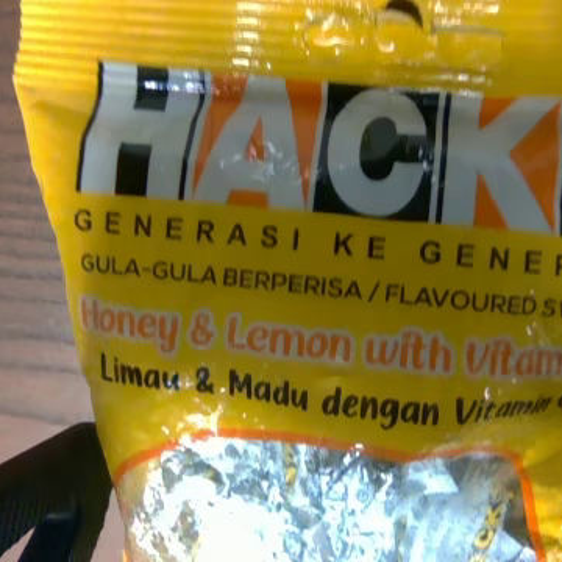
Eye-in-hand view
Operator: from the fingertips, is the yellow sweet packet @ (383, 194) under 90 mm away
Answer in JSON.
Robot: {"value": true}
